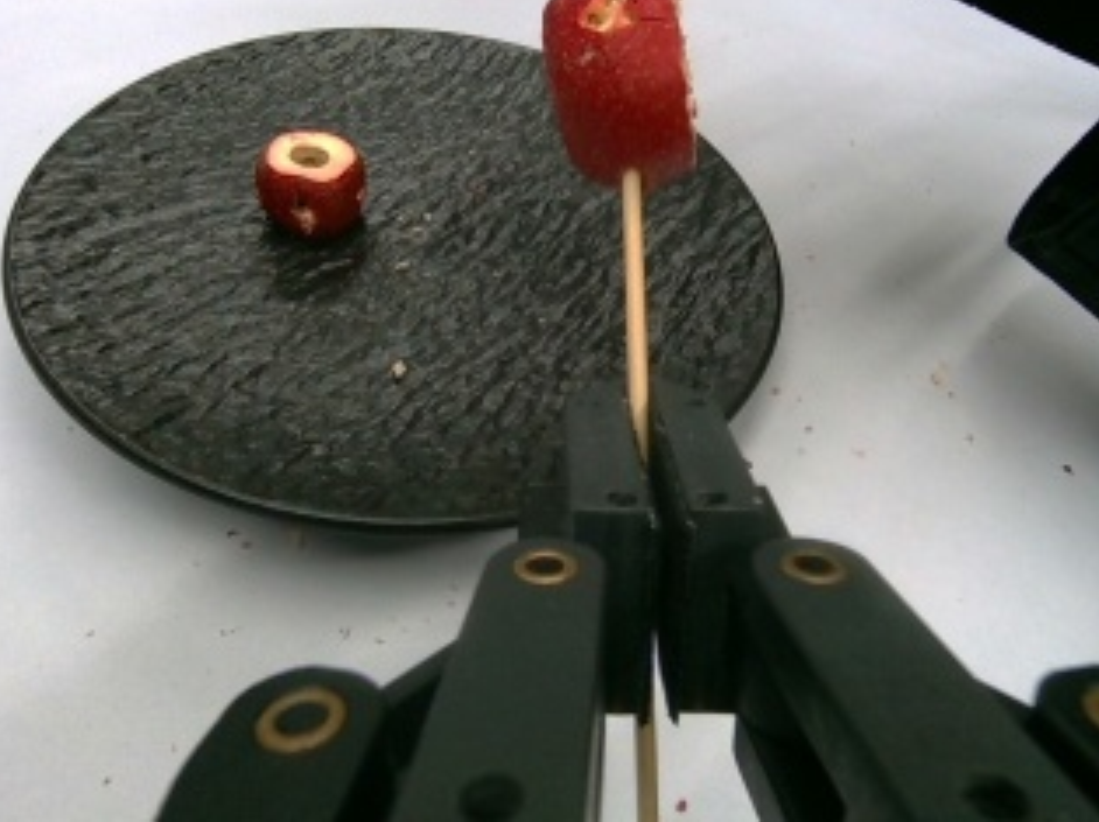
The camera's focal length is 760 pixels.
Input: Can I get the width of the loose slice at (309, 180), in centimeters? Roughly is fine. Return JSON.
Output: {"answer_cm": 3}
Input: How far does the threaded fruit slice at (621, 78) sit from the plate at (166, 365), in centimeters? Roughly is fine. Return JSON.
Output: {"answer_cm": 13}
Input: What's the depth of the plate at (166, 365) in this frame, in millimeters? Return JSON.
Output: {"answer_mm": 176}
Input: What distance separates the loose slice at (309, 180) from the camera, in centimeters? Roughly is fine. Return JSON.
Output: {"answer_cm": 21}
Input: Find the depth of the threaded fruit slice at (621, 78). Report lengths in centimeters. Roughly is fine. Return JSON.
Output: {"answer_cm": 9}
